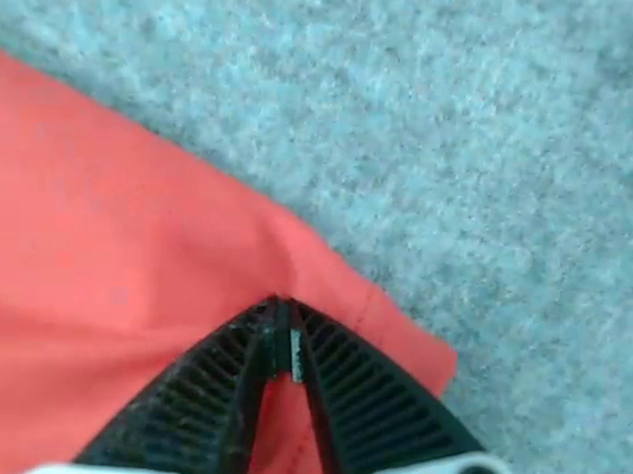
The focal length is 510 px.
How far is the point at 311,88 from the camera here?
0.11 metres

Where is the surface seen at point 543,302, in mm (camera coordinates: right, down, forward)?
(54, 16, 123)

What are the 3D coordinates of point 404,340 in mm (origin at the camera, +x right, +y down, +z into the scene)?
(20, 24, 120)

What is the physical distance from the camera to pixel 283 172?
11.2cm

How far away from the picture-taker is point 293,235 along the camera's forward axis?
0.11 m

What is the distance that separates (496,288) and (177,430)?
77 mm

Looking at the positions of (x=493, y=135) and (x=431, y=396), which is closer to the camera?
(x=431, y=396)

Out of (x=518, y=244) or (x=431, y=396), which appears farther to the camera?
(x=518, y=244)

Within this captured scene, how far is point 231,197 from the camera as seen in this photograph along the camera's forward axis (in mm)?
110

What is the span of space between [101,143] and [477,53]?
0.08 meters

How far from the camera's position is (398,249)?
4.65 inches

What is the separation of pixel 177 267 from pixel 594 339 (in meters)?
0.10

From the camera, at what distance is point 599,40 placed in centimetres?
11.2

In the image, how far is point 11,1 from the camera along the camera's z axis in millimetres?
101

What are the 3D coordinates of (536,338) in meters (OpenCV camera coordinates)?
(0.053, 0.025, 0.125)

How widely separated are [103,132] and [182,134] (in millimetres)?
15

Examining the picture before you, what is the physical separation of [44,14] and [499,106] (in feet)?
0.31

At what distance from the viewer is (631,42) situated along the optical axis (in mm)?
112

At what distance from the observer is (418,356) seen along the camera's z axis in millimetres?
121

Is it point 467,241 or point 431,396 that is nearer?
point 431,396

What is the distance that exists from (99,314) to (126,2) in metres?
0.07
